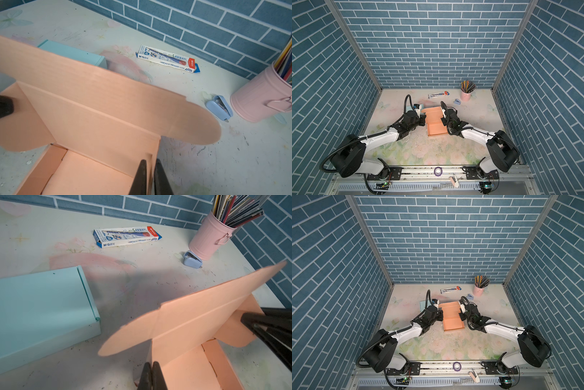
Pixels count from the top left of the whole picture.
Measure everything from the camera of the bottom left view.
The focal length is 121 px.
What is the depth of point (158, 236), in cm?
40.0
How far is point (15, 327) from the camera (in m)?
0.147
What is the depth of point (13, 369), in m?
0.158
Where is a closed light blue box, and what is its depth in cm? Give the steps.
Position in the image: (34, 310)
Endpoints: (28, 274), (42, 357)
Size in pixels = sqrt((42 - 28)^2 + (357 - 274)^2) = 84 px
Physical size ≈ 11.4 cm
Depth = focal length * physical size / size in pixels = 121 * 11.4 / 84 = 16.4 cm
